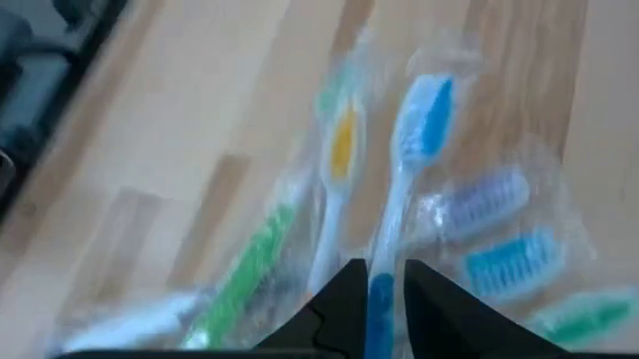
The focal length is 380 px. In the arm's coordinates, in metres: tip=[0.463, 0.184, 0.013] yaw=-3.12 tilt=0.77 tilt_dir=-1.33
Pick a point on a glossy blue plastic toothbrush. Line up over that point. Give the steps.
Glossy blue plastic toothbrush: pixel (410, 174)
Spot straight below the gripper: (393, 284)
Offset right in the picture: about 0.008 m
Offset up in the picture: about 0.041 m
Picture right, in the arm's axes = (cos(yaw), sin(yaw)) = (cos(-3.12), sin(-3.12)) = (-1.000, -0.022)
Picture up, in the arm's axes = (-sin(yaw), cos(yaw)) = (0.022, -1.000)
Move = offset right * picture right + offset up * picture up = 0.008 * (-1.000, -0.022) + 0.041 * (0.022, -1.000) = (-0.007, -0.041) m
New position = tip + move = (0.463, 0.184) + (-0.007, -0.041) = (0.456, 0.143) m
Distance to move = sqrt((-0.007)^2 + (-0.041)^2) = 0.042 m
Already lined up (within 0.02 m)? 0.042 >= 0.02, so no
